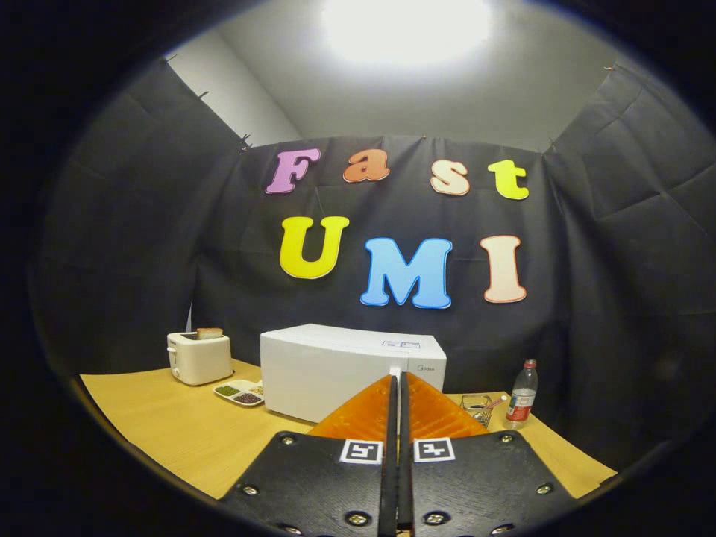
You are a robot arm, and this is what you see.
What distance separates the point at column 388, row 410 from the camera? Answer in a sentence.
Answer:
Along the camera's viewing axis, the point at column 388, row 410 is 0.095 metres out.
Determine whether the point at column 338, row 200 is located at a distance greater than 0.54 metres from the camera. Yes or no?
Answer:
Yes.
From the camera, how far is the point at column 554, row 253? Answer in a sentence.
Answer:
The photo places the point at column 554, row 253 at a depth of 0.729 metres.
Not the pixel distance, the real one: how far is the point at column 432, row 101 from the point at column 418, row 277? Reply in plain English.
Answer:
Straight-line distance, the point at column 432, row 101 to the point at column 418, row 277: 1.984 metres.
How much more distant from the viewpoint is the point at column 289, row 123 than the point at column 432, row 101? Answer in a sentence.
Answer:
In this image, the point at column 289, row 123 is behind the point at column 432, row 101 by roughly 0.533 metres.
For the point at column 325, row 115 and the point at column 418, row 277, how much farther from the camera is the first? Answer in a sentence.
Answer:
Behind the point at column 418, row 277, at a greater camera distance, sits the point at column 325, row 115, by 1.183 metres.
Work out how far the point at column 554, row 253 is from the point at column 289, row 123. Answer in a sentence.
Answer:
The segment joining the point at column 554, row 253 and the point at column 289, row 123 has a length of 2.777 metres.
